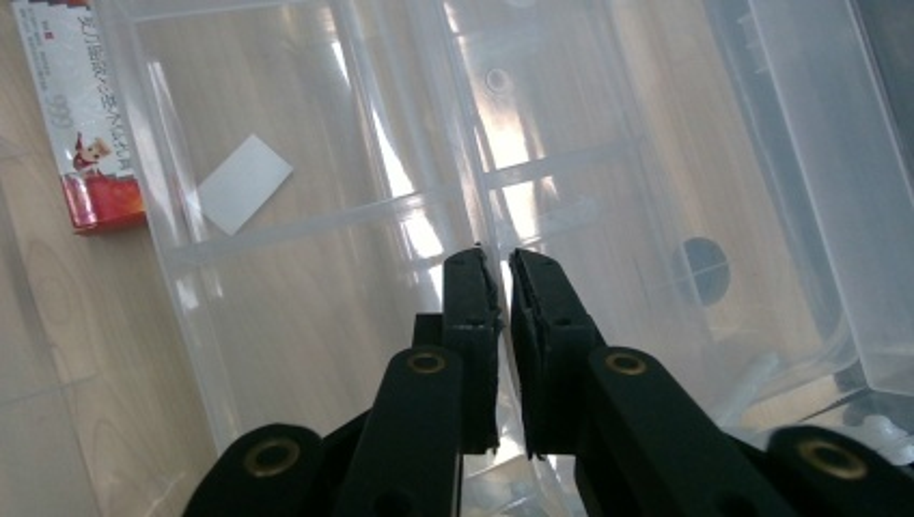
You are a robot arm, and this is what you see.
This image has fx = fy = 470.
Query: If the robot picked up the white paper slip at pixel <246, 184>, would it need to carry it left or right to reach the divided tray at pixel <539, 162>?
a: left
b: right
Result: b
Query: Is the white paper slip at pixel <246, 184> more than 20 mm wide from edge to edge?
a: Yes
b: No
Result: a
